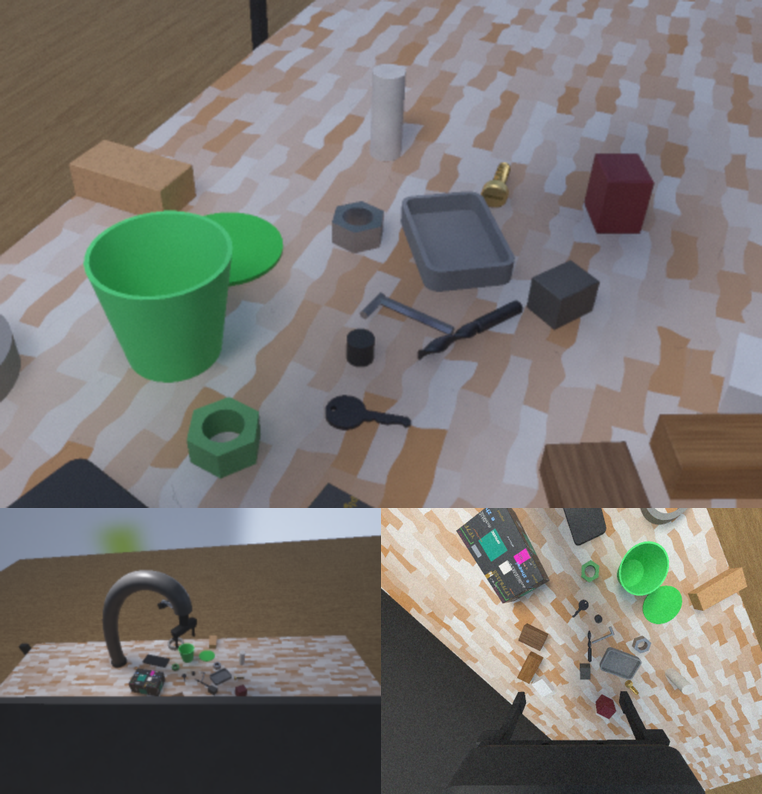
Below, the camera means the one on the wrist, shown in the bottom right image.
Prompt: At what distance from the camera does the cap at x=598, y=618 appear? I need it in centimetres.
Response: 38.6 centimetres, roughly.

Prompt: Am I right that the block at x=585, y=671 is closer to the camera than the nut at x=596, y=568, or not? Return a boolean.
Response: false

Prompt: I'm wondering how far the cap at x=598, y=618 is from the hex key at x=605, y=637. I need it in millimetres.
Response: approx 58 millimetres

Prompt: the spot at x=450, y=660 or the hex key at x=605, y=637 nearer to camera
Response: The nearer one is the hex key at x=605, y=637.

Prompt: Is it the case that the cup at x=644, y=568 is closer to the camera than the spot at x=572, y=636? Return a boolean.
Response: true

